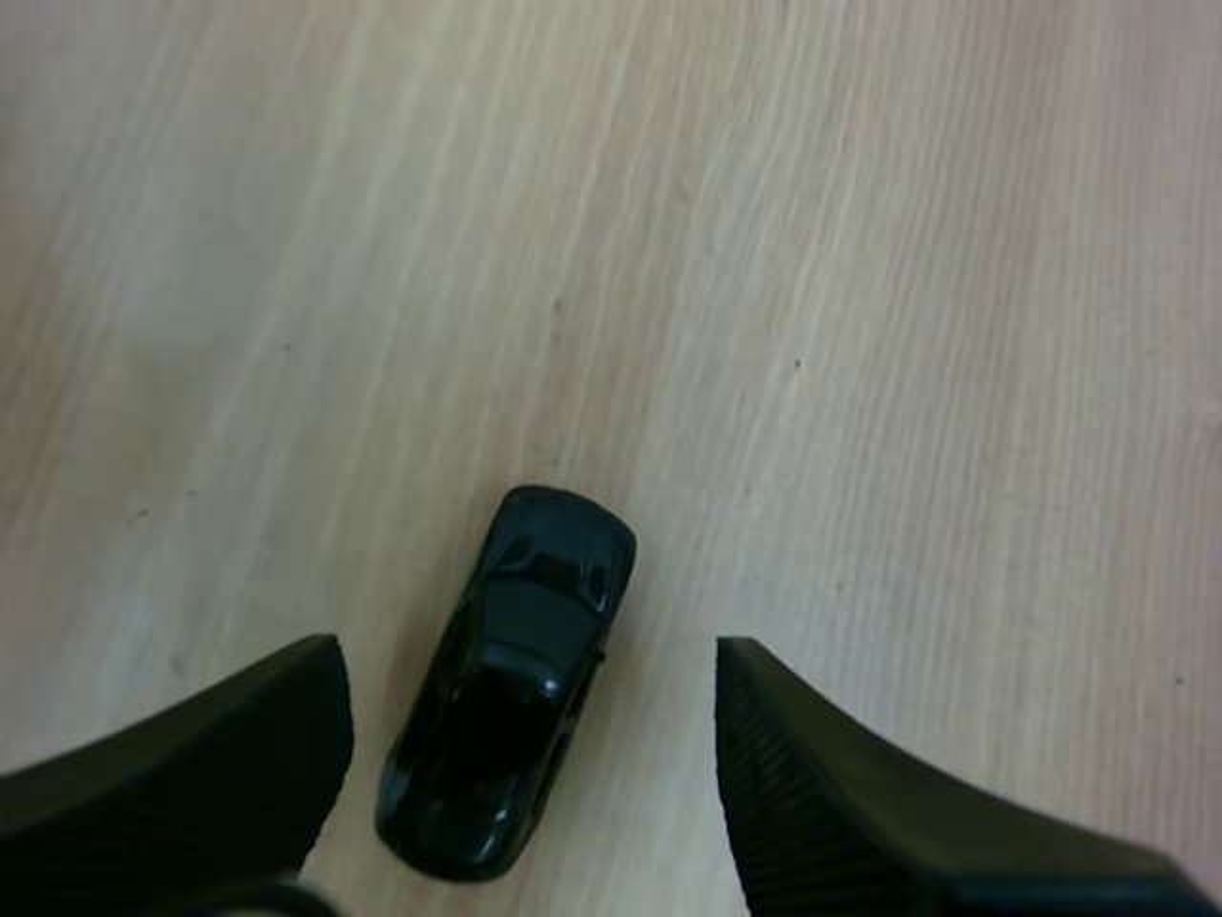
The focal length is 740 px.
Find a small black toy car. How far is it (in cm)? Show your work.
Position in the image: (472, 765)
Edge pixels: (426, 873), (590, 500)
Span in pixels = √((590 − 426)² + (873 − 500)²) = 407 px
Physical span ≈ 6.8 cm
Depth = focal length × physical span ÷ span in pixels = 740 × 6.8 ÷ 407 = 12.4 cm
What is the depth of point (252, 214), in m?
0.144
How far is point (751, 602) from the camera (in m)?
0.151
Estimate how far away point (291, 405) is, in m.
0.141
